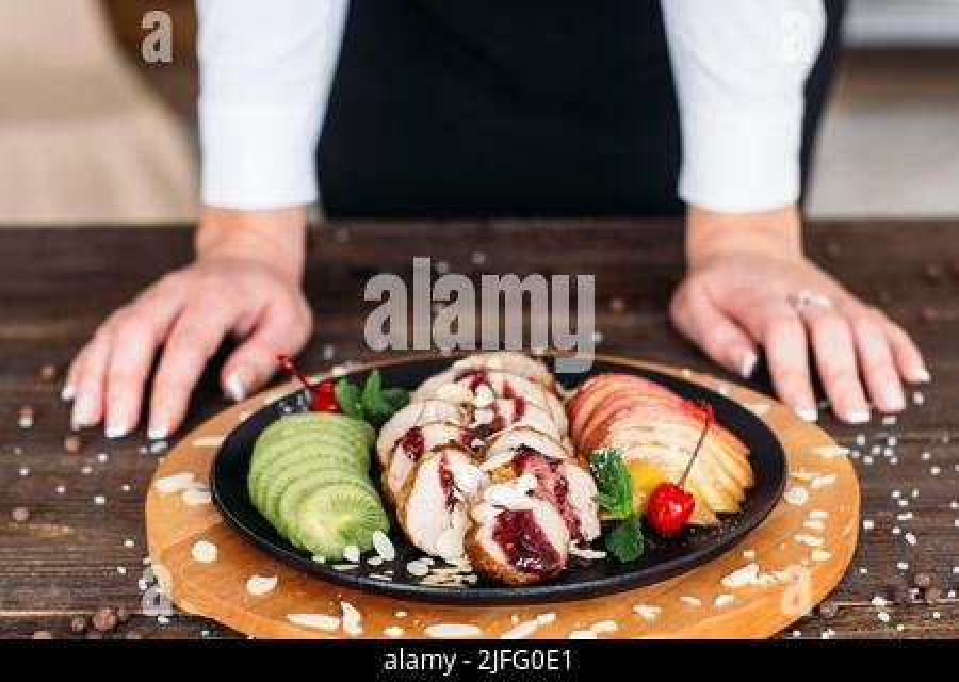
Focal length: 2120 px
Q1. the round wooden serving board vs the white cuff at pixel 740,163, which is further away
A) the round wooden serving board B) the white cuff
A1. B

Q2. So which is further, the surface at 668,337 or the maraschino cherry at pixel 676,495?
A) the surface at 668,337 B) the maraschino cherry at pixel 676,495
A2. A

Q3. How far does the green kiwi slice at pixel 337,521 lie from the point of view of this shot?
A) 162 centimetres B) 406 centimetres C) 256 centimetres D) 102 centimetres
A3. D

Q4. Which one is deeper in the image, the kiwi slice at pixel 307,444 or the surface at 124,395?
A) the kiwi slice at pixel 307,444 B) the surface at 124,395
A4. B

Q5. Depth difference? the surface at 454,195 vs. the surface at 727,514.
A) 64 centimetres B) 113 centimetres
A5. A

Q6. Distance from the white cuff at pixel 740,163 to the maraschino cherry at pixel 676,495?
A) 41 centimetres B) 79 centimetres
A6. A

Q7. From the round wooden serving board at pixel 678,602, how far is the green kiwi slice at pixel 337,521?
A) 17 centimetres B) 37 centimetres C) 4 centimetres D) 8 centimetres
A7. A

